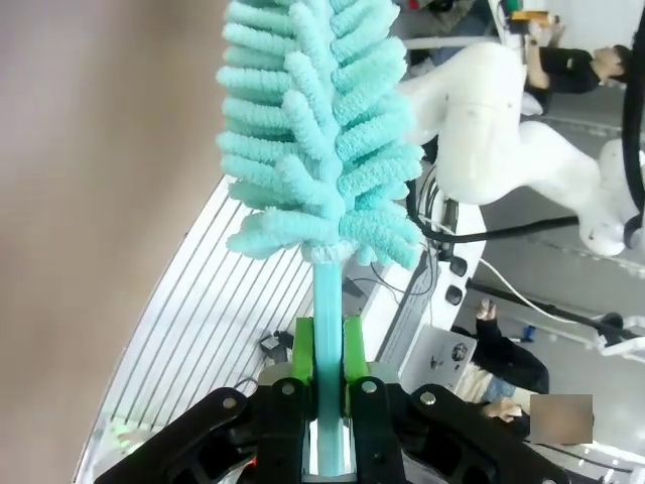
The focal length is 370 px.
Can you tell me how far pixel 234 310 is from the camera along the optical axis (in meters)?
0.678

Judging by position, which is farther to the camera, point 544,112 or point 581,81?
point 544,112

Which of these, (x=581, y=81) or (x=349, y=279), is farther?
(x=581, y=81)

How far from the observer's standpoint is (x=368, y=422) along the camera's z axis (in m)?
0.098

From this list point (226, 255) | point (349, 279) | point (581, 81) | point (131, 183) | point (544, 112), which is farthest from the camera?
point (544, 112)

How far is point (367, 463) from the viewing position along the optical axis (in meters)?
0.082

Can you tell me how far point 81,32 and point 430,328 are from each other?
107.1 cm

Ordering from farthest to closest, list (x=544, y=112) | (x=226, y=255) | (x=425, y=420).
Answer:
(x=544, y=112) → (x=226, y=255) → (x=425, y=420)

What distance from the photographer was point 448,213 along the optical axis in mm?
957

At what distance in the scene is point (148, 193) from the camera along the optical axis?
373mm

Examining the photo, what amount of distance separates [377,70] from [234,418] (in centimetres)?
12.1

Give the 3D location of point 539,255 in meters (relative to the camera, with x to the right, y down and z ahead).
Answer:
(1.595, 0.059, 2.379)

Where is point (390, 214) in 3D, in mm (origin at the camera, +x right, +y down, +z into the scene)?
(23, -11, 124)

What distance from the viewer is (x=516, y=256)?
8.164ft

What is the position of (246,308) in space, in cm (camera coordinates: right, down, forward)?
(-15.0, 11.8, 69.8)

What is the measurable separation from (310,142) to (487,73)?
1.484ft

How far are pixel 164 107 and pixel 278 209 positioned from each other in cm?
32.5

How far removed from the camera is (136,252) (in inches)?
14.88

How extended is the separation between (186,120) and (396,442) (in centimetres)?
39.8

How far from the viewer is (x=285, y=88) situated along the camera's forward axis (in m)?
0.112

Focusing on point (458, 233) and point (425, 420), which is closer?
point (425, 420)

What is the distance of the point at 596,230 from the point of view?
0.522m

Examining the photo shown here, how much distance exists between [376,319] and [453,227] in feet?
1.152
